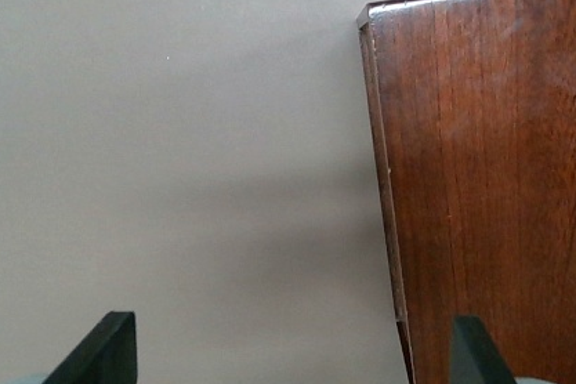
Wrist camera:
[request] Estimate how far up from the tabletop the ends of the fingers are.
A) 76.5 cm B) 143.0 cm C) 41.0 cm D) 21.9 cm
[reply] C)
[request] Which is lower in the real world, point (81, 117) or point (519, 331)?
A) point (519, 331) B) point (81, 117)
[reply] B)
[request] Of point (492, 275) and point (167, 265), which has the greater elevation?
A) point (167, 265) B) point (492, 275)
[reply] B)
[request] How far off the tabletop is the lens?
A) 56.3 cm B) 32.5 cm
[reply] A)
